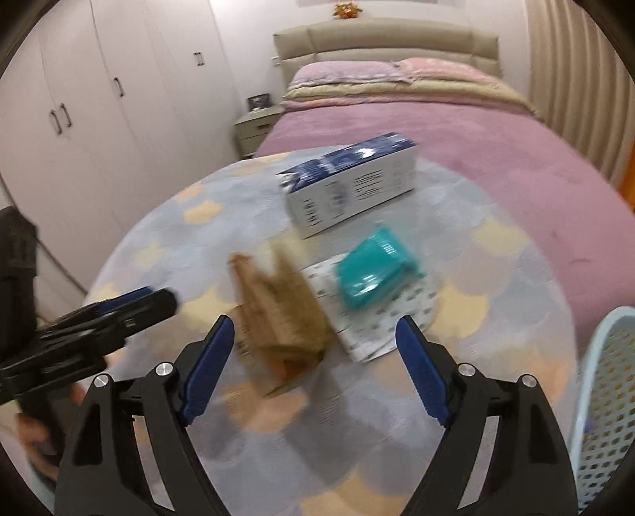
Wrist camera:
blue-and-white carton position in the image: (349, 187)
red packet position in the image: Not in frame
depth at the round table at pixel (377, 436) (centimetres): 11.3
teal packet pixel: (373, 270)
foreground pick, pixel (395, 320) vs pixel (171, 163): pixel (395, 320)
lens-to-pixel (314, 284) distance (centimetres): 19.3
